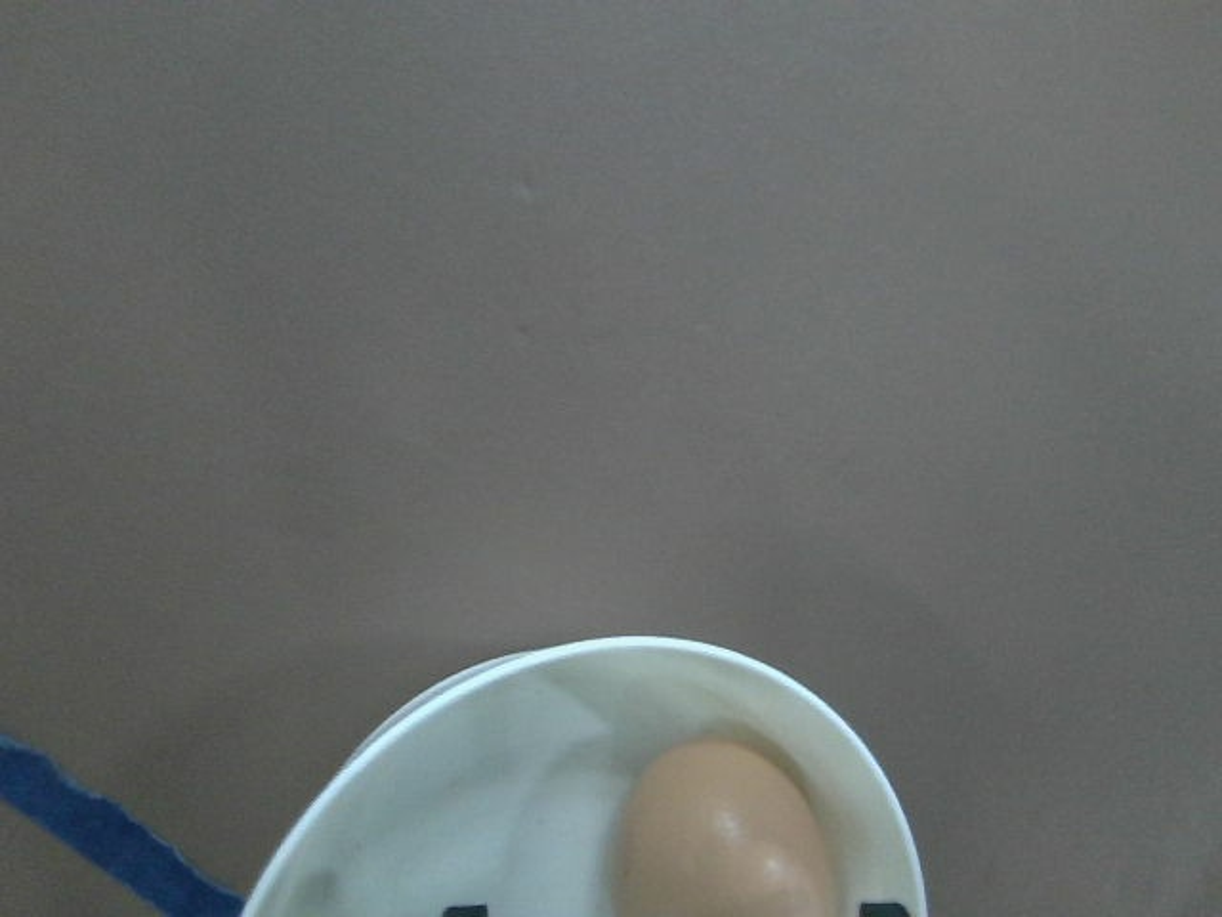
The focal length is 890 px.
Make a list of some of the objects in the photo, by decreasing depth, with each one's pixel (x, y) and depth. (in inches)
white bowl: [503, 788], 7.1 in
brown egg: [713, 828], 6.4 in
blue tape strip: [90, 824], 6.3 in

